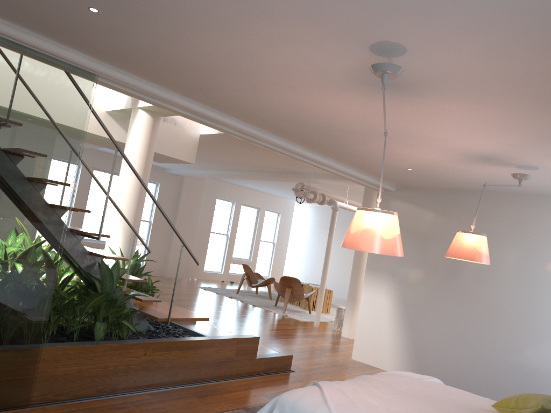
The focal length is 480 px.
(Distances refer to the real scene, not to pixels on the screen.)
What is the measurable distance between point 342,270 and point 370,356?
8.72m

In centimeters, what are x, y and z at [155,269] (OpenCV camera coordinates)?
(-305, 161, 1214)

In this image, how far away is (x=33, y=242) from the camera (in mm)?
3084

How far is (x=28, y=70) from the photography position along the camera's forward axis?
2985 millimetres

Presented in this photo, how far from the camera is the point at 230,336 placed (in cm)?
465

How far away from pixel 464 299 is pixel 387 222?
11.3 ft

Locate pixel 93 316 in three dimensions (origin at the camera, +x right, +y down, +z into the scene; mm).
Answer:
(-1437, 871, 3776)

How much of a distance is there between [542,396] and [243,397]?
2338 millimetres

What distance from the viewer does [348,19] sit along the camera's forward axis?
2054mm

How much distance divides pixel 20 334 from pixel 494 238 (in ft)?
15.6

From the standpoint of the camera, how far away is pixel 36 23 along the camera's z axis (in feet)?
8.95

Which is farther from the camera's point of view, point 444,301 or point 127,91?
point 444,301

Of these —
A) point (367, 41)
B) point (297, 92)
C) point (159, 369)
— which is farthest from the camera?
point (159, 369)

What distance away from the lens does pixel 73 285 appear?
13.9 feet

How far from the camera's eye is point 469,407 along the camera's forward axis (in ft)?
9.33

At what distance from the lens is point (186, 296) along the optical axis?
9461 mm

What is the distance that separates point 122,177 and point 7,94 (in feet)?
7.96

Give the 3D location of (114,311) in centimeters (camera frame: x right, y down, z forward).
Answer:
(-125, 81, 370)

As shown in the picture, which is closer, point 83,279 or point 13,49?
point 13,49

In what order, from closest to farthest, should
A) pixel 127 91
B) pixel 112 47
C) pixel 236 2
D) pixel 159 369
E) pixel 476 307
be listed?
pixel 236 2 → pixel 112 47 → pixel 127 91 → pixel 159 369 → pixel 476 307

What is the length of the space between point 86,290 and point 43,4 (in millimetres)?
2487

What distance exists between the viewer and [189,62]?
2.93 metres
